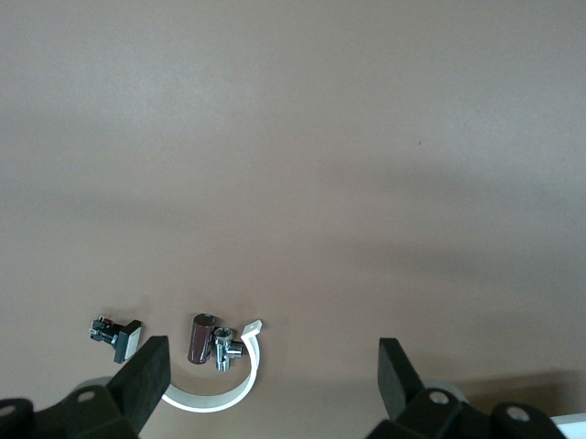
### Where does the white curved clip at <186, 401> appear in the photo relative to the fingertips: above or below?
Below.

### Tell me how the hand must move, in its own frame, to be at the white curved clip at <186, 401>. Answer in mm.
147 millimeters to the left, 223 millimeters down, 322 millimeters forward.

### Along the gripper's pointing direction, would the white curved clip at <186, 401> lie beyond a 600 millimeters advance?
no

